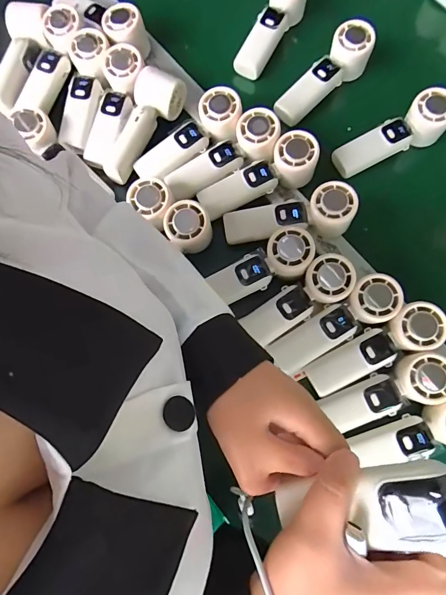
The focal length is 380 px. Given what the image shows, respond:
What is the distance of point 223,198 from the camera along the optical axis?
0.500 metres

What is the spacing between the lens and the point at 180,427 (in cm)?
20.6

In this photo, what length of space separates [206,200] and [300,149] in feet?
0.446

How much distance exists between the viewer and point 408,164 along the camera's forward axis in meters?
0.548

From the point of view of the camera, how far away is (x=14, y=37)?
0.537 metres

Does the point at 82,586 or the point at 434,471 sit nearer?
the point at 82,586

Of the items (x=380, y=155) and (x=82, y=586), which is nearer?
(x=82, y=586)

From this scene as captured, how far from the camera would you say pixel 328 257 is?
1.453 ft

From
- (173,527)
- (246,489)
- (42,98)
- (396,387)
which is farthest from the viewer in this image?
(42,98)

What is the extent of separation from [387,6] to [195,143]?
448 mm

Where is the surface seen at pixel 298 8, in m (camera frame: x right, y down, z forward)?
(0.113, -0.433, 0.562)

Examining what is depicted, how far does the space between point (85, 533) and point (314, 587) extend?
131 mm

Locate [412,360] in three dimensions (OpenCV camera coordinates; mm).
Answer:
(211, 70, 417)

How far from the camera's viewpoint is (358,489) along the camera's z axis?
0.706 feet

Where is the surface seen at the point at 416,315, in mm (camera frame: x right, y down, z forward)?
(220, 21, 427)

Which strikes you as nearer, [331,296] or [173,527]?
[173,527]

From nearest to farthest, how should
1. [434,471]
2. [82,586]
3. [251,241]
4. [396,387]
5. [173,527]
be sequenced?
[82,586], [173,527], [434,471], [396,387], [251,241]

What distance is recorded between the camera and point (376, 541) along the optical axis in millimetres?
208

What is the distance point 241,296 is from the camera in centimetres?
47.2

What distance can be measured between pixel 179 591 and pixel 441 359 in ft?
1.184

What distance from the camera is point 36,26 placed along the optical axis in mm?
541

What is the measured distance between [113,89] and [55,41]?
0.117 m

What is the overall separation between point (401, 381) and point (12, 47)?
0.690 meters
